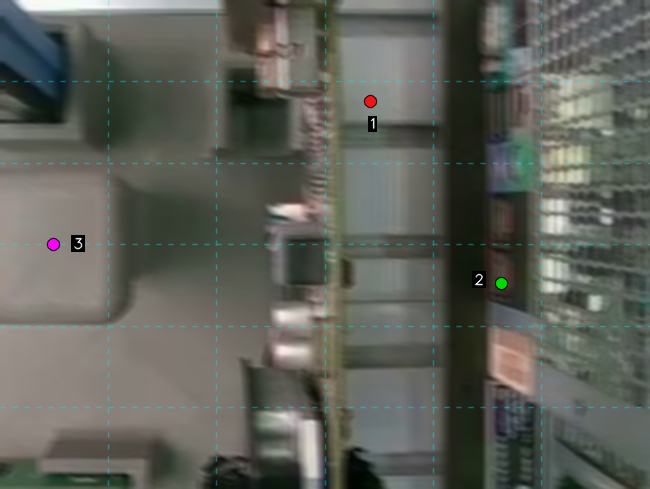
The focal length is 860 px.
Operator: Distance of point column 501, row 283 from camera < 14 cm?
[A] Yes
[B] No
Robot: B
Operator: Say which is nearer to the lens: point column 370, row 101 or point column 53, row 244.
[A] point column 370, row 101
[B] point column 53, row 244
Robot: B
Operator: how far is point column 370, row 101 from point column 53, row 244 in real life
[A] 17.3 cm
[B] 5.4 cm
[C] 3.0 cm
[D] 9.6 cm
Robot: A
